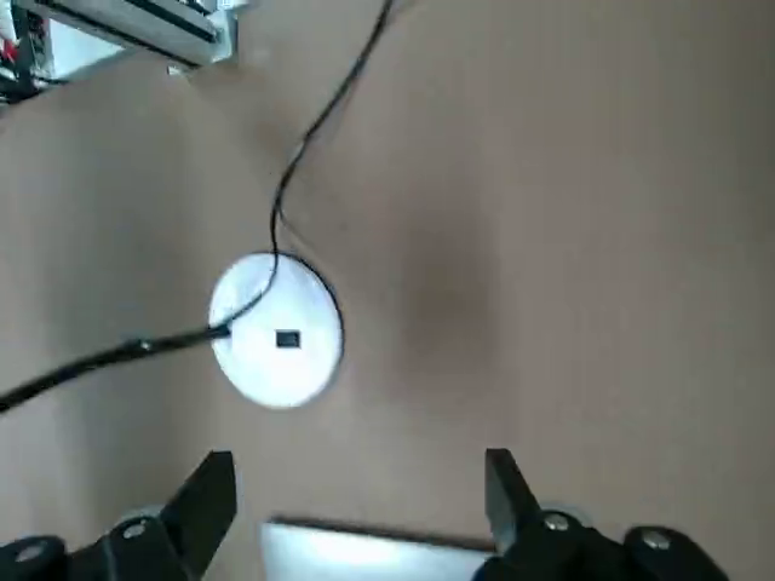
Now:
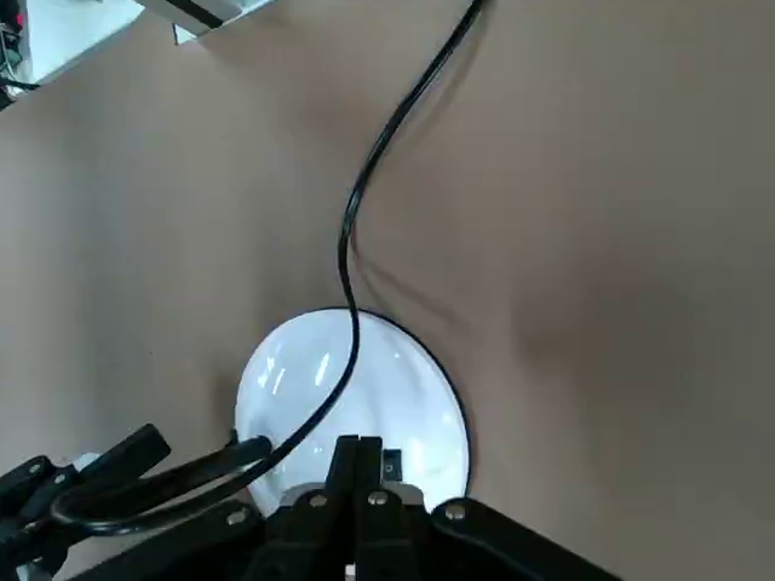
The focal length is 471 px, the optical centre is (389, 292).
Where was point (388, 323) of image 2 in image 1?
[299, 263]
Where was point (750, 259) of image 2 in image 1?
[468, 234]
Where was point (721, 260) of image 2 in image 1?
[457, 234]
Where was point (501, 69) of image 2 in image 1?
[361, 120]
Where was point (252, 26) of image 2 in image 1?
[223, 72]
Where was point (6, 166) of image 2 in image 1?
[37, 142]
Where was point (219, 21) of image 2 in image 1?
[197, 65]
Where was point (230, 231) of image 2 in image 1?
[206, 202]
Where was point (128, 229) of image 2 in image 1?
[135, 196]
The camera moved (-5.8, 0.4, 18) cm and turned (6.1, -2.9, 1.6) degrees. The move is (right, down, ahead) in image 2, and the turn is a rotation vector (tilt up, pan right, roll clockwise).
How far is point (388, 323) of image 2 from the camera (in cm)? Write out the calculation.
Match in image 1: (299, 263)
Lens distortion: small
Without the rotation = (299, 263) rotated by (-6.1, 2.9, -1.6) degrees = (323, 315)
Shift in x = 323 - 388 = -65 px
Pixels from centre = 323 - 389 = -66 px
Depth = (focal length × move right - pixels from centre × move ahead) / shift = (471 × (-5.8) - (-66) × 18) / (-65) = (-2731.8 - (-1188)) / (-65) = -1543.8 / (-65) = 23.8 cm
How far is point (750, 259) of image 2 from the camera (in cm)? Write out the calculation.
Match in image 1: (468, 234)
Lens distortion: small
Without the rotation = (468, 234) rotated by (-6.1, 2.9, -1.6) degrees = (491, 282)
Shift in x = 491 - 750 = -259 px
Pixels from centre = 491 - 389 = 102 px
Depth = (focal length × move right - pixels from centre × move ahead) / shift = (471 × (-5.8) - 102 × 18) / (-259) = (-2731.8 - 1836) / (-259) = -4567.8 / (-259) = 17.6 cm
